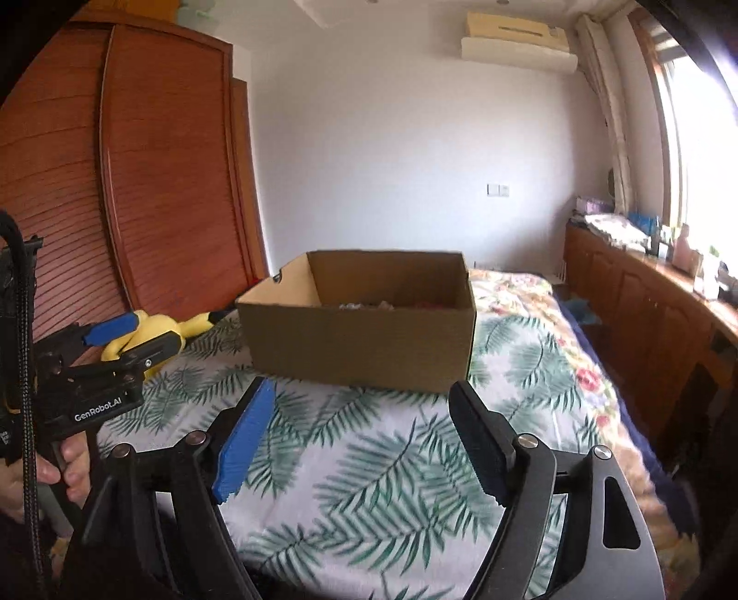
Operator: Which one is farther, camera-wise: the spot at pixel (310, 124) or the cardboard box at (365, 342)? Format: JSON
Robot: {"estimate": "spot at pixel (310, 124)"}
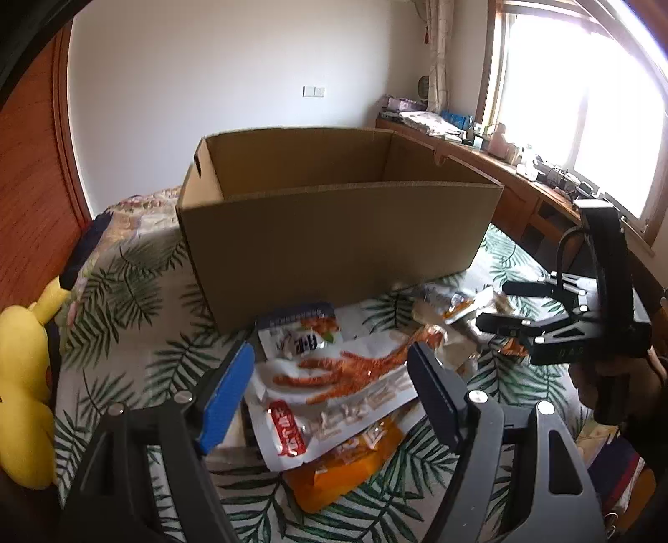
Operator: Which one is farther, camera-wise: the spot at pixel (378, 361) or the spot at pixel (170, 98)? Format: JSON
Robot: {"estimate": "spot at pixel (170, 98)"}
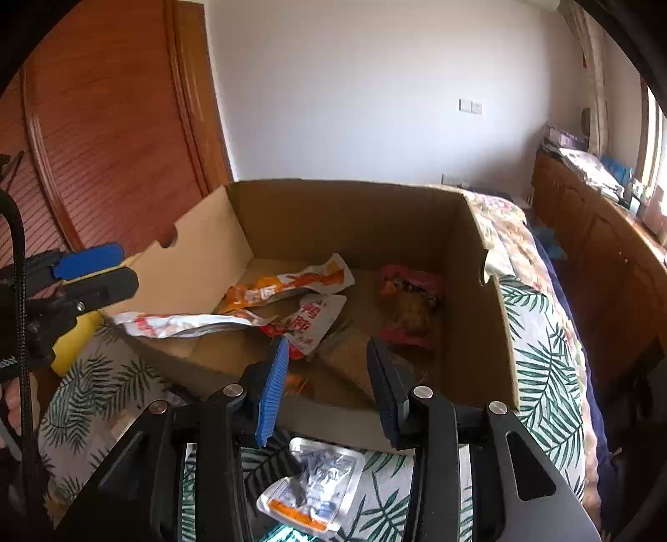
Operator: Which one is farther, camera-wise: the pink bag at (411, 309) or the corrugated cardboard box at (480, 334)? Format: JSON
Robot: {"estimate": "pink bag"}
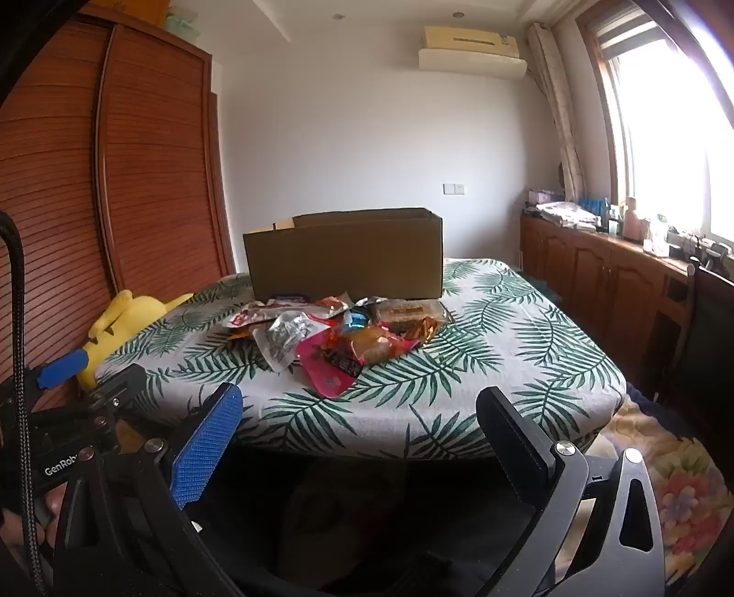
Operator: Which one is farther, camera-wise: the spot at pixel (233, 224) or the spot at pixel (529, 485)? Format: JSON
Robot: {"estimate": "spot at pixel (233, 224)"}
